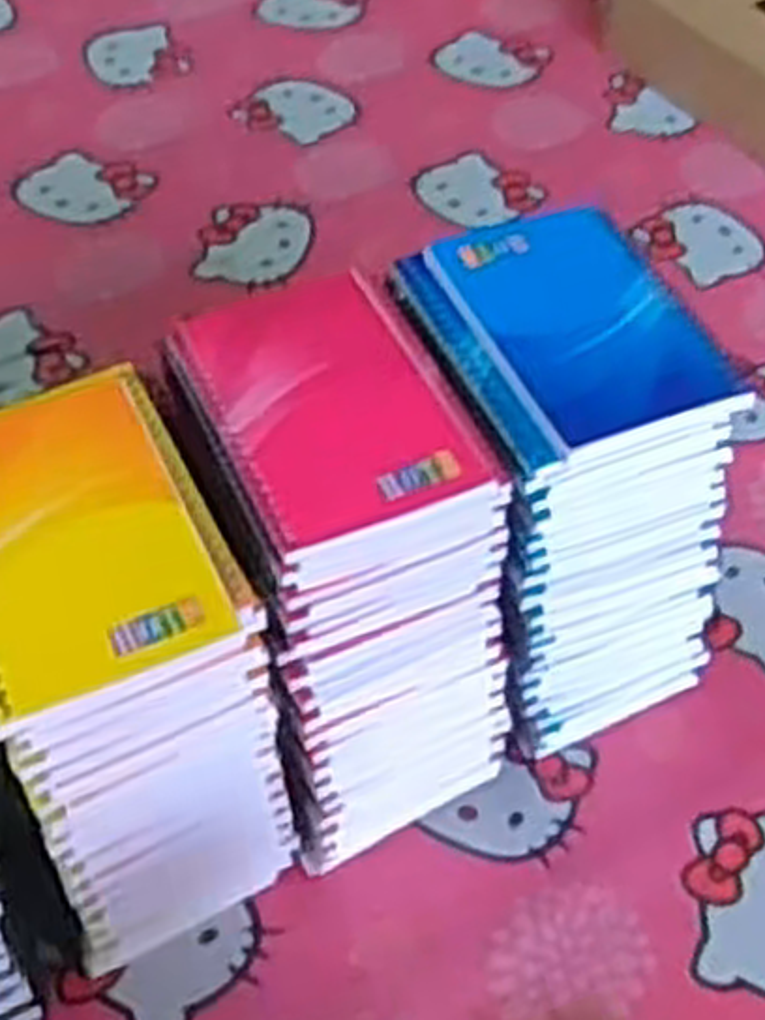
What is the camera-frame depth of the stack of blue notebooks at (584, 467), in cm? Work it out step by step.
Opposite edges: (524, 216), (662, 703)
True size across the view ≈ 22.3 cm
Size in pixels = √((662 - 524)² + (703 - 216)²) = 506 px
Focal length ≈ 1480 px
Distance = focal length × true size / size in pixels = 1480 × 22.3 / 506 = 65.2 cm
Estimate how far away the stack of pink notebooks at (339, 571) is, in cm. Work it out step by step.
Opposite edges: (289, 286), (442, 808)
True size across the view ≈ 22.8 cm
Size in pixels = √((442 - 289)² + (808 - 286)²) = 544 px
Distance = focal length × true size / size in pixels = 1480 × 22.8 / 544 = 62.0 cm
